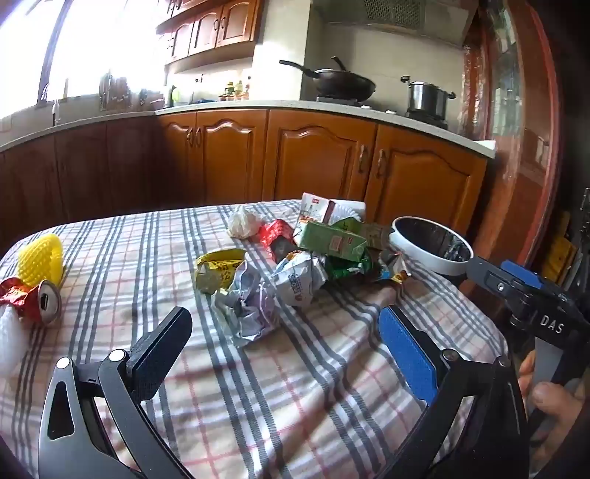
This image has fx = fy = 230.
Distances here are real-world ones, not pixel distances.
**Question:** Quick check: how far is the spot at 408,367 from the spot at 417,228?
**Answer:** roughly 52.7 cm

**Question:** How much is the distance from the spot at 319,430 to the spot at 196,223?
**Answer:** roughly 38.9 cm

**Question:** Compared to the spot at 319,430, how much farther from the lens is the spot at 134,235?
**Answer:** roughly 22.0 cm

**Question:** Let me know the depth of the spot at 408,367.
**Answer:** roughly 7.3 cm

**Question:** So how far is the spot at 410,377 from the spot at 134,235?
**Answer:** roughly 43.1 cm

